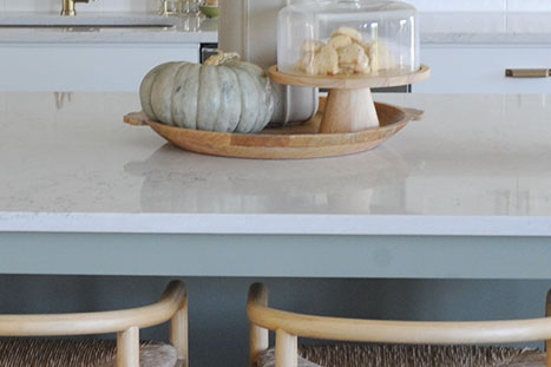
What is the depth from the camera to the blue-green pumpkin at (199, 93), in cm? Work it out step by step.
Opposite edges: (139, 87), (276, 102)
Physical size parallel to the image plane ≈ 23.5 cm
Size in the image = √((276 - 139)² + (102 - 87)²) = 138 px
Focal length ≈ 1400 px
Depth = focal length · physical size / size in the image = 1400 · 23.5 / 138 = 238.4 cm
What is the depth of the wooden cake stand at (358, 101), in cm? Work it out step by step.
Opposite edges: (269, 75), (429, 75)
Physical size parallel to the image plane ≈ 27.4 cm
Size in the image = 429 - 269 = 160 px
Depth = focal length · physical size / size in the image = 1400 · 27.4 / 160 = 239.8 cm
